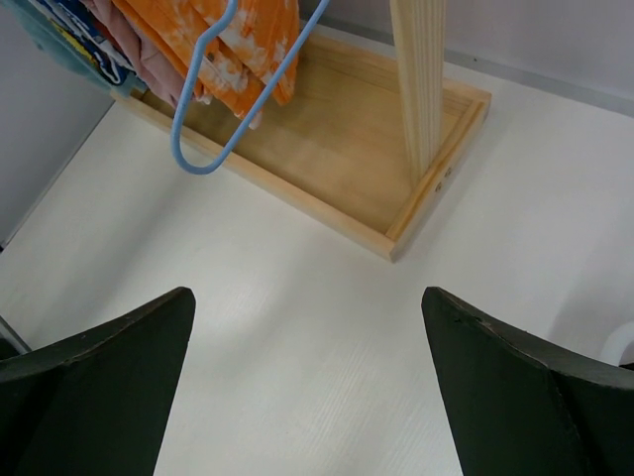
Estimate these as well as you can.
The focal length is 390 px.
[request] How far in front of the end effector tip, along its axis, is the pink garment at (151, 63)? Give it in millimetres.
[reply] 338 millimetres in the pointing direction.
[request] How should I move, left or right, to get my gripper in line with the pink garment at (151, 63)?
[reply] I'd say left.
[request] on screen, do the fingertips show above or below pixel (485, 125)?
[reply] The fingertips appear below pixel (485, 125) in the image.
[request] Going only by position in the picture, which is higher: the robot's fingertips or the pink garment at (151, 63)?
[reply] The pink garment at (151, 63) is higher in the picture.
